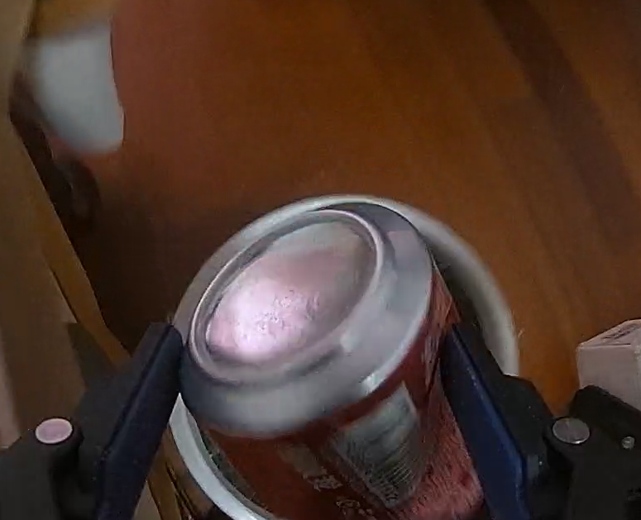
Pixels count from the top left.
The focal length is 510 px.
[request] Need the farther of the surface at (519,223) and the surface at (90,500) from the camera.
[a] the surface at (519,223)
[b] the surface at (90,500)
[reply] a
[request] please estimate depth for the surface at (7,426)
[a] 14.6 centimetres
[b] 5.2 centimetres
[c] 8.7 centimetres
[d] 24.6 centimetres
[reply] a
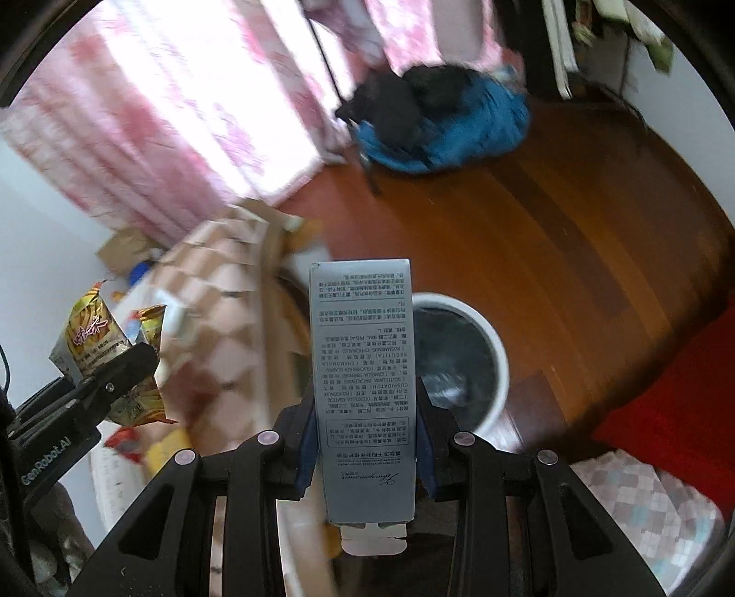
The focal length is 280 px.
[request] Need the farther of the surface at (548,282) and the surface at (468,210) from the camera.
[a] the surface at (468,210)
[b] the surface at (548,282)
[reply] a
[request] please estimate depth for the surface at (574,283)
[a] 115.2 centimetres
[b] 60.7 centimetres
[reply] b
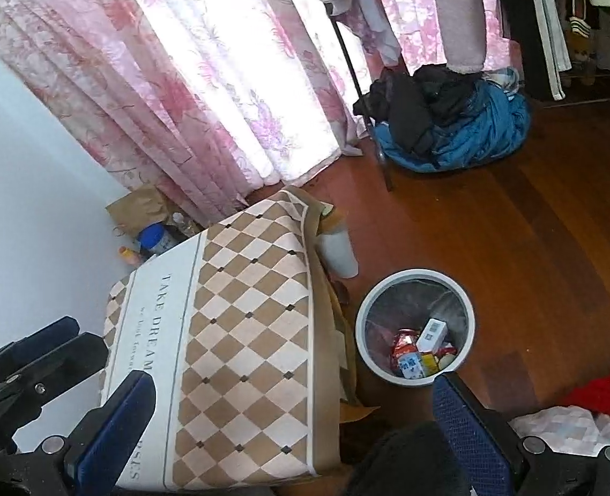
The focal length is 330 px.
[request] Need the farther of the surface at (254,252) and the surface at (75,215) from the camera.
[a] the surface at (75,215)
[b] the surface at (254,252)
[reply] a
[request] please estimate depth for the surface at (269,91)
[a] 193.4 centimetres
[b] 33.1 centimetres
[c] 59.6 centimetres
[d] 107.4 centimetres
[reply] d
